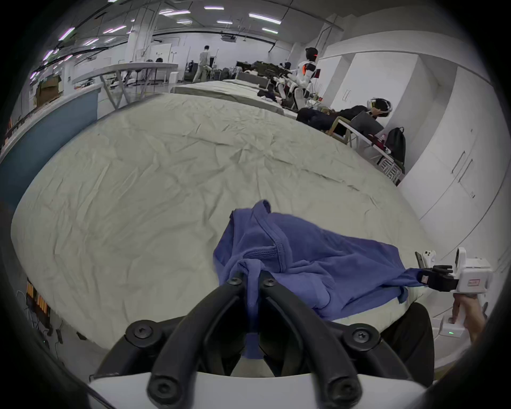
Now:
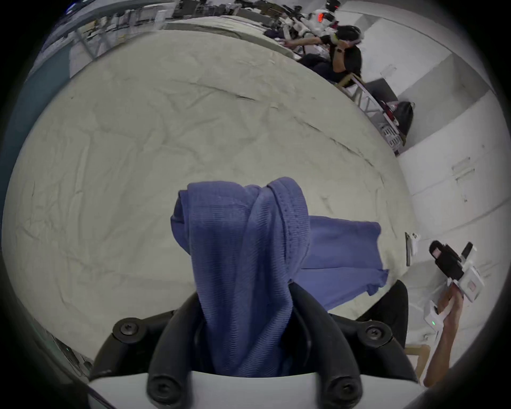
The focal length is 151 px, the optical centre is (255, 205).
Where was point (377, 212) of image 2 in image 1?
[368, 230]
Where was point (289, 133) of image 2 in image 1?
[258, 167]
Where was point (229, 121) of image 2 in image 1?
[206, 159]
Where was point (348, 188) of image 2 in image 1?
[324, 207]
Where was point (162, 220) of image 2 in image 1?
[141, 216]
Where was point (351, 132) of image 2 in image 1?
[331, 165]
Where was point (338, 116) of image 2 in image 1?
[317, 154]
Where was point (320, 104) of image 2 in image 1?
[297, 146]
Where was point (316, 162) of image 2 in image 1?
[285, 187]
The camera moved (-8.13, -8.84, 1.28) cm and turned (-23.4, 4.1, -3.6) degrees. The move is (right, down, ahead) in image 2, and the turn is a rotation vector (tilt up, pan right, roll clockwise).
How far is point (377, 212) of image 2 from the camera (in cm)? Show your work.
Match in image 1: (368, 230)
Lens distortion: too large to triangulate
Depth ≈ 38.8 cm
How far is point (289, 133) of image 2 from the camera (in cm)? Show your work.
Match in image 1: (258, 167)
Lens distortion: too large to triangulate
Depth ≈ 30.2 cm
